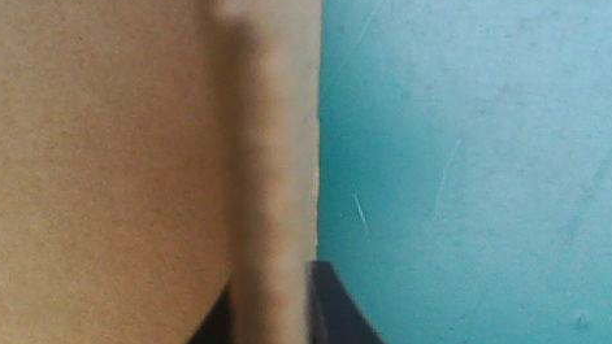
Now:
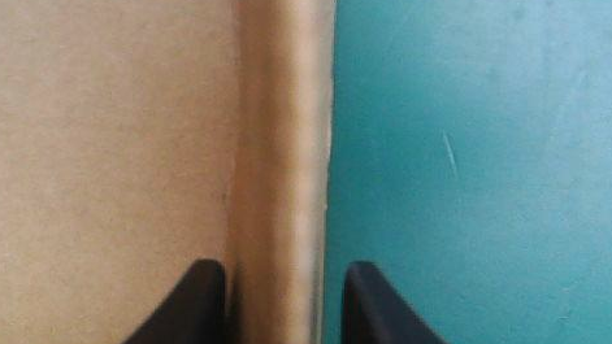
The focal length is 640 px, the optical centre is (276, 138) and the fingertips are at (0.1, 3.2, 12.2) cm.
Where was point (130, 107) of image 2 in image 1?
[111, 146]
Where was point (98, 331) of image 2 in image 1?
out of view
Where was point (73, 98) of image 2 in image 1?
[51, 138]
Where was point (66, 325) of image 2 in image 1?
out of view
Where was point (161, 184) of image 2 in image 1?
[149, 220]
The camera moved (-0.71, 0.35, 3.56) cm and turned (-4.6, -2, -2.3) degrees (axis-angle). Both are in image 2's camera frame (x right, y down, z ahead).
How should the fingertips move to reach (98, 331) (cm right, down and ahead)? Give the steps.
Match in image 1: out of view, so can't triangulate
Depth ≈ 18.6 cm
Right of the camera = (x - centre x) · depth / focal length = (98 - 276) · 18.6 / 640 = -5.2 cm
Down from the camera = (y - centre y) · depth / focal length = (331 - 138) · 18.6 / 640 = 5.6 cm
Offset = (right, down, depth) - fingertips = (-5.2, 5.6, 18.6) - (0.1, 3.2, 12.2) = (-5.3, 2.4, 6.4) cm
Between the fingers? no
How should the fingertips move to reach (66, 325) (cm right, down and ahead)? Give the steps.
Match in image 1: out of view, so can't triangulate
Depth ≈ 18.7 cm
Right of the camera = (x - centre x) · depth / focal length = (66 - 276) · 18.7 / 640 = -6.1 cm
Down from the camera = (y - centre y) · depth / focal length = (325 - 138) · 18.7 / 640 = 5.5 cm
Offset = (right, down, depth) - fingertips = (-6.1, 5.5, 18.7) - (0.1, 3.2, 12.2) = (-6.2, 2.3, 6.5) cm
Between the fingers? no
